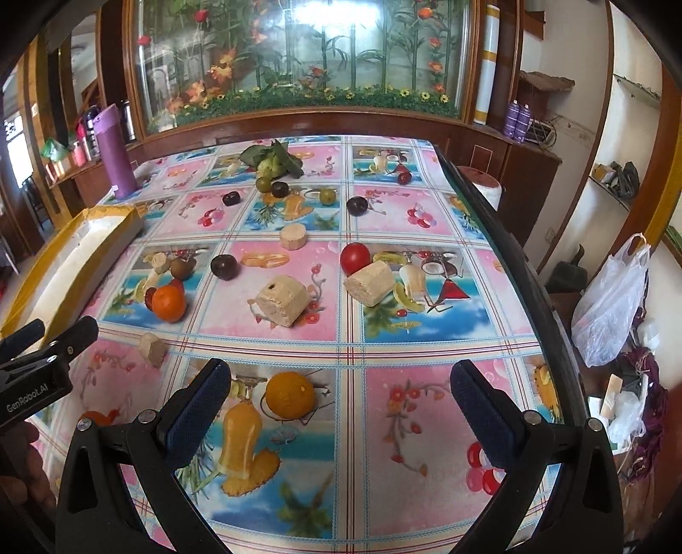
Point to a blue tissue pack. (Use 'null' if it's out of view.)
null
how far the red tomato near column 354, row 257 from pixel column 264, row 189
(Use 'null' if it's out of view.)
~22 cm
